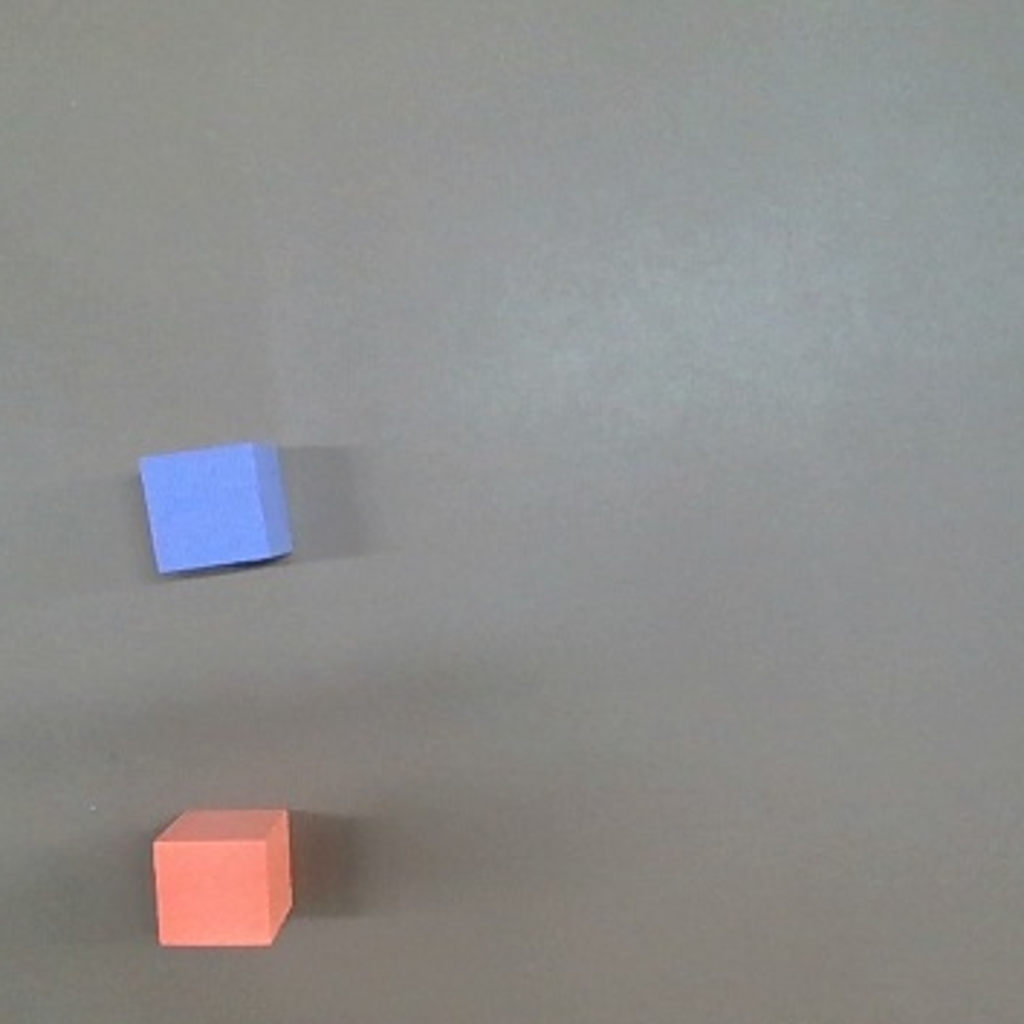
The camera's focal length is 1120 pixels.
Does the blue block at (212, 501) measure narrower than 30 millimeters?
no
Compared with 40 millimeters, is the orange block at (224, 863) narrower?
no
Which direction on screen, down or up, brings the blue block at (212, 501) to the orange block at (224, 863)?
down
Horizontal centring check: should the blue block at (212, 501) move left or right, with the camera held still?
right
